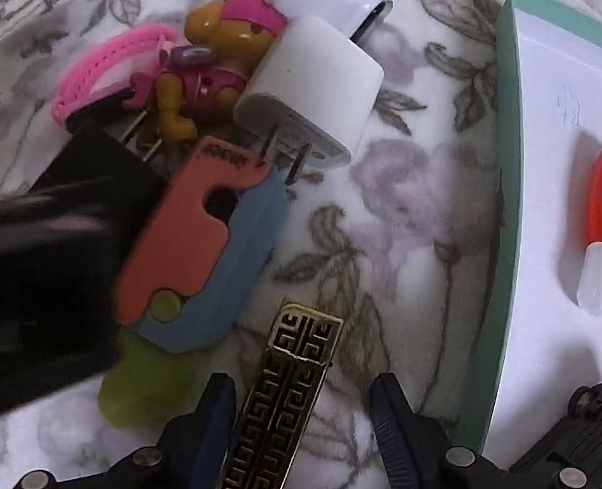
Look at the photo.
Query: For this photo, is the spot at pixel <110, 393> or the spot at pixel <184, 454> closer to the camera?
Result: The spot at pixel <184, 454> is in front.
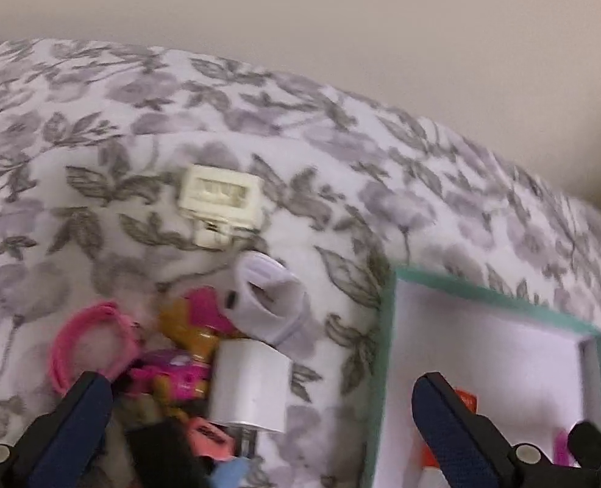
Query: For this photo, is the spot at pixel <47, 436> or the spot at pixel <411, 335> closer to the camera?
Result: The spot at pixel <47, 436> is in front.
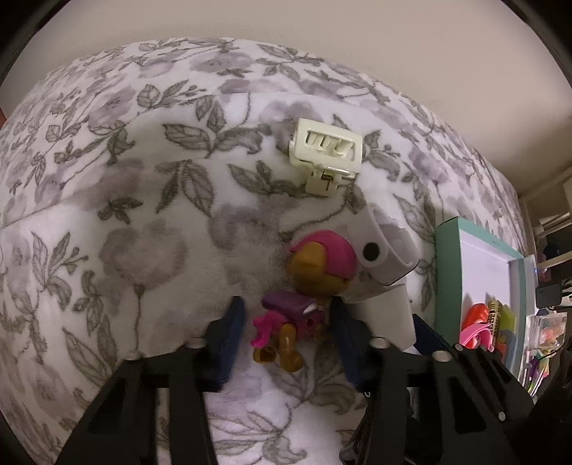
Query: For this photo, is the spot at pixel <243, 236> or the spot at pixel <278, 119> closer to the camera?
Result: The spot at pixel <243, 236> is in front.
